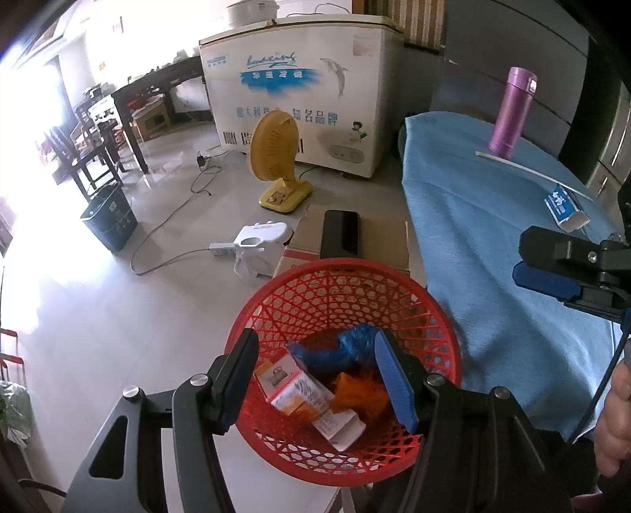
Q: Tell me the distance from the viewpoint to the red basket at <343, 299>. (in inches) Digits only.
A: 11.7
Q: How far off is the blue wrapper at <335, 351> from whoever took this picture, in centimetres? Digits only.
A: 27.5
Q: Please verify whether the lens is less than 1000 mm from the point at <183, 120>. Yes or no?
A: No
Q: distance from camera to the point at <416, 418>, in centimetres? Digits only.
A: 6.1
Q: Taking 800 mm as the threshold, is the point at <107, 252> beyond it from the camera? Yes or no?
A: Yes
